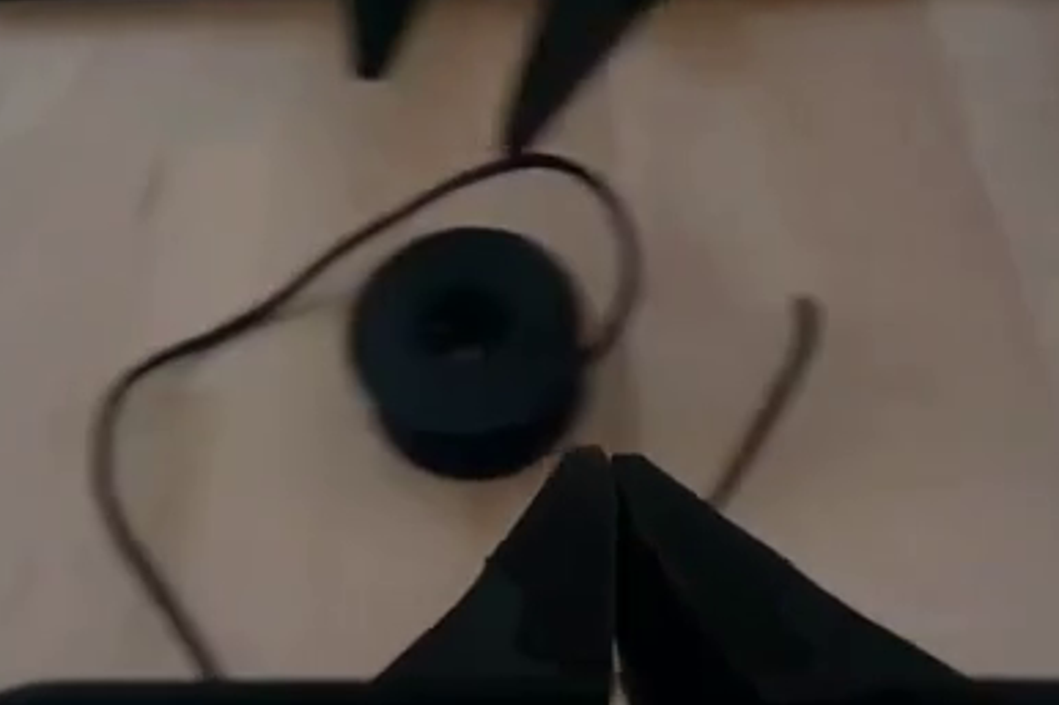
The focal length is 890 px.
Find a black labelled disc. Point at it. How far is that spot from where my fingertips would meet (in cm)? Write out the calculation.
Where the fingertips would meet: pixel (609, 495), depth ≈ 11.0 cm
Black labelled disc: pixel (462, 319), depth ≈ 26.1 cm
Ahead = object depth − fingertip depth = 26.1 − 11.0 = 15.1 cm
Right of the fingertips ≈ -2.9 cm
Down from the fingertips ≈ -2.5 cm
Straight-line distance = √(ahead² + right² + down²) = √(15.1² + (-2.9)² + (-2.5)²) = 15.6 cm
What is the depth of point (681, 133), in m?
0.330
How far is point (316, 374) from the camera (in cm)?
28.2
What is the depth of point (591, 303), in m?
0.292
